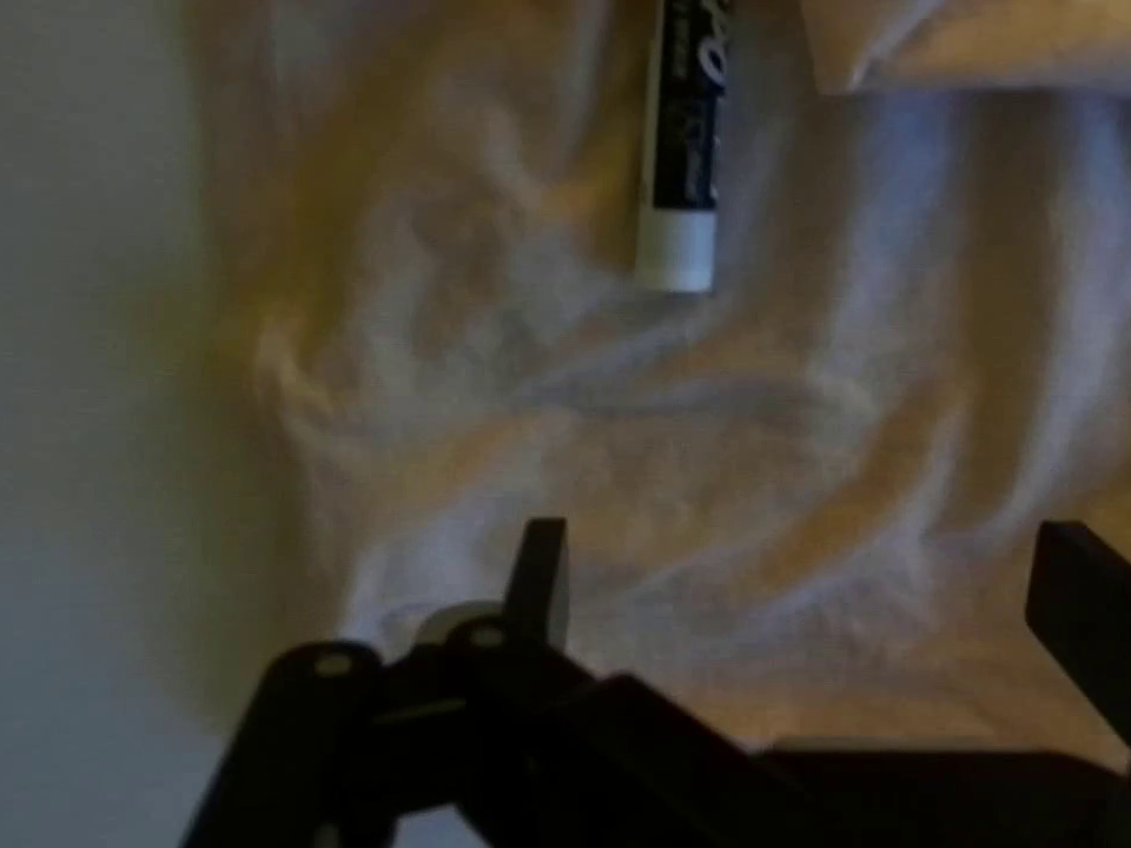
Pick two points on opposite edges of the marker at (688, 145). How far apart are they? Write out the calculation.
Physical size ≈ 1.6 cm
Edges: (645, 143), (715, 147)
Size in the image = √((715 - 645)² + (147 - 143)²) = 70 px
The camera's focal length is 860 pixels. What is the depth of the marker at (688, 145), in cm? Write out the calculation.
Distance from the camera = focal length · physical size / size in the image = 860 · 1.6 / 70 = 19.7 cm
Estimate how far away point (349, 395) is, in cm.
23.0
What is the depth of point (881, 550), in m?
0.23
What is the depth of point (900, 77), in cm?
19.2
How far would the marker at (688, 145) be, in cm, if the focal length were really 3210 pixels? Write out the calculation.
Distance from the camera = focal length · physical size / size in the image = 3210 · 1.6 / 70 = 73.4 cm
